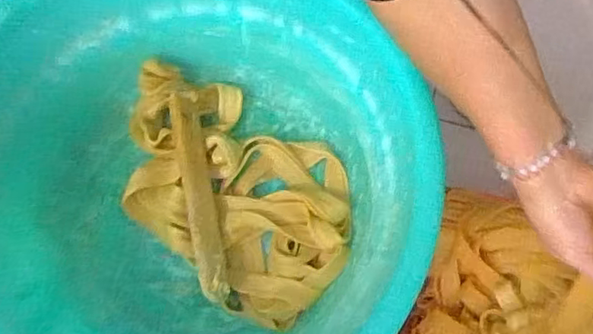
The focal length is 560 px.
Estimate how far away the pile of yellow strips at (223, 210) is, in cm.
57.7
